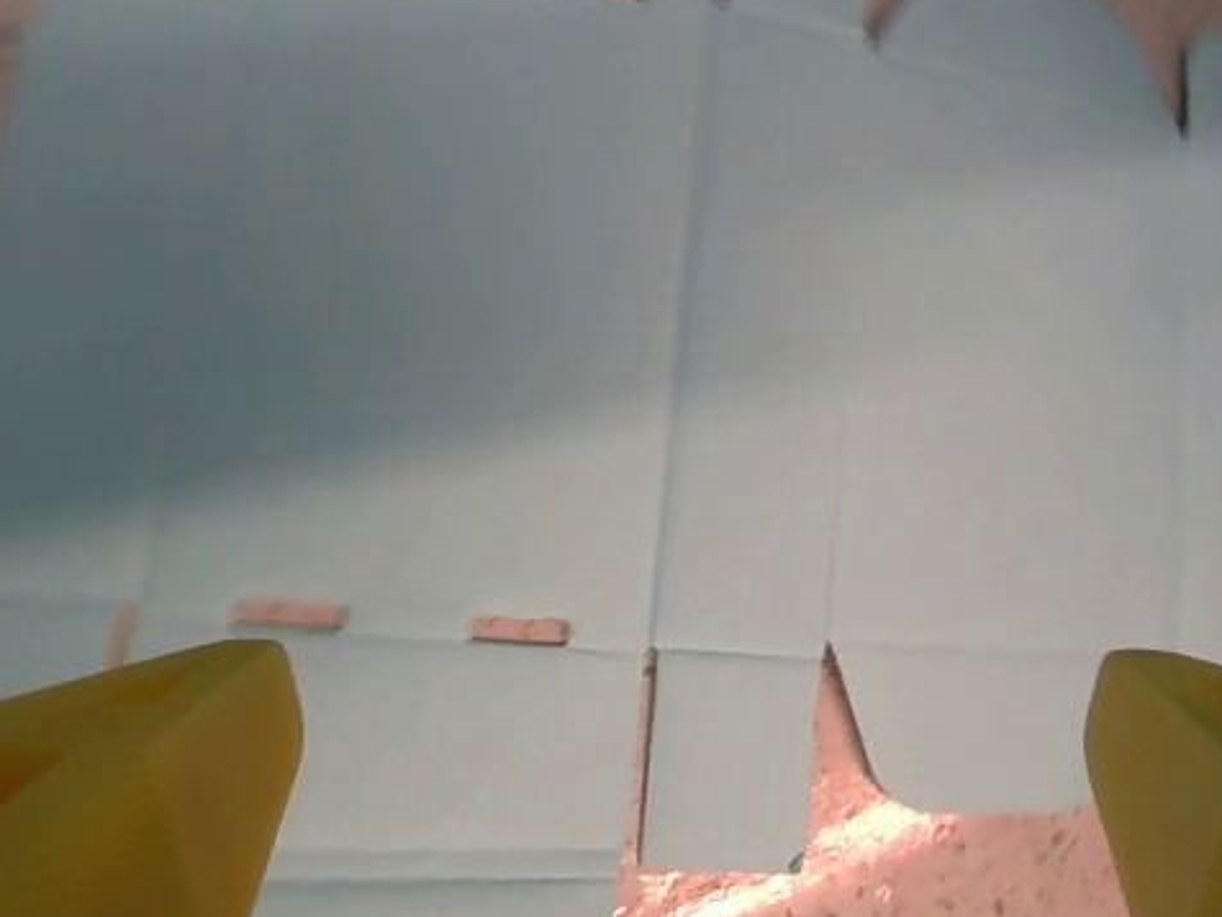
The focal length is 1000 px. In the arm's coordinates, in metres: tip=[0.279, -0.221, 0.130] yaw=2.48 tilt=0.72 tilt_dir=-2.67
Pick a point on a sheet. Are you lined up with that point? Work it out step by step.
Sheet: pixel (625, 306)
Spot straight below the gripper: (489, 591)
Error right in the image ~ 0.028 m
Error up in the image ~ 0.061 m
Image right, in the arm's axes = (cos(yaw), sin(yaw)) = (cos(2.48), sin(2.48)) = (-0.789, 0.614)
Image up, in the arm's axes = (-sin(yaw), cos(yaw)) = (-0.614, -0.789)
Move = error right * image right + error up * image up = 0.028 * (-0.789, 0.614) + 0.061 * (-0.614, -0.789) = (-0.060, -0.031) m
New position = tip + move = (0.279, -0.221) + (-0.060, -0.031) = (0.219, -0.252) m
Length of the move = sqrt((-0.060)**2 + (-0.031)**2) = 0.068 m
Lined up (within 0.02 m)? 0.068 >= 0.02, so no
